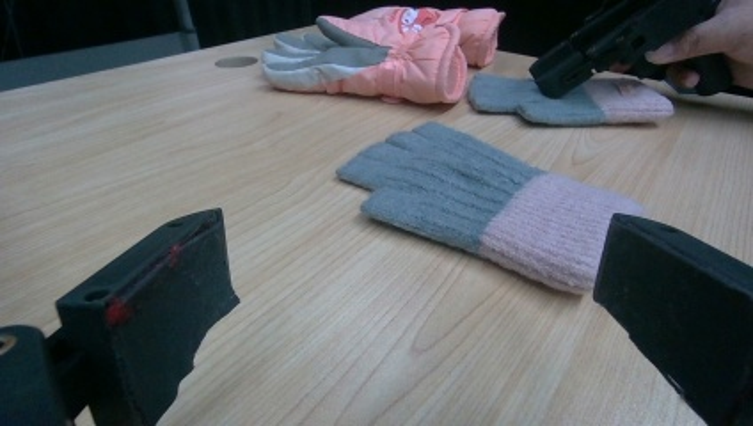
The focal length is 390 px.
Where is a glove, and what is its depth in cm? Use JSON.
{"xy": [613, 102], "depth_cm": 31.8}
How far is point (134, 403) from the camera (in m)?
0.06
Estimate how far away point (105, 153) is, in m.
0.27
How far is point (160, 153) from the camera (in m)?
0.27
